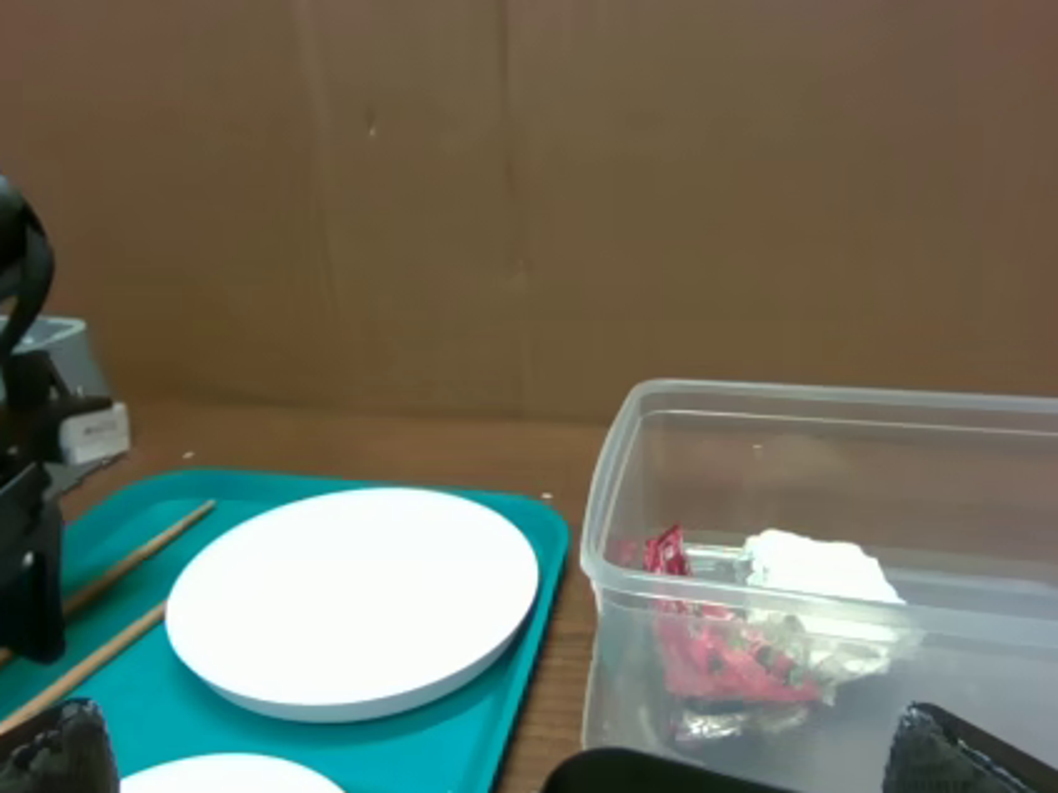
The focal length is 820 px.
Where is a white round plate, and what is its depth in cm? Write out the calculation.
Pixel: (348, 604)
Endpoints: (171, 642), (537, 568)
Size in pixels = √((537 − 171)² + (642 − 568)²) = 373 px
Actual size ≈ 17.9 cm
Depth = focal length × actual size / size in pixels = 820 × 17.9 / 373 = 39.4 cm
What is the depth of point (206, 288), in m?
0.675
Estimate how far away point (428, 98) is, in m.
0.560
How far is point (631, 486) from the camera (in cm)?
35.9
